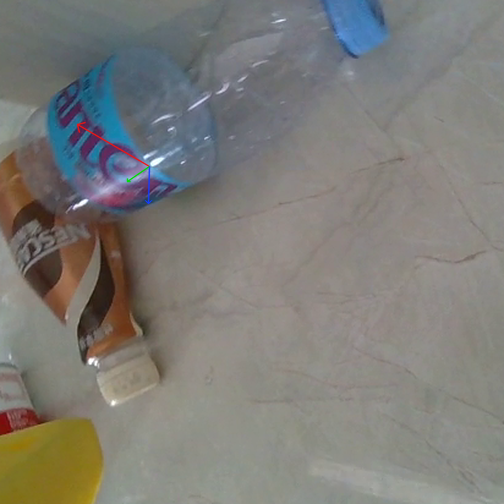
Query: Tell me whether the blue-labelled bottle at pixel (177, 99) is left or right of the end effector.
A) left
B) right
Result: A
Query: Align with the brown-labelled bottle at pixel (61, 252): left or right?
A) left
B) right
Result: A
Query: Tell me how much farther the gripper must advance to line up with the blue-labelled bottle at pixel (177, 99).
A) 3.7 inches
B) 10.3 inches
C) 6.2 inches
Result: C
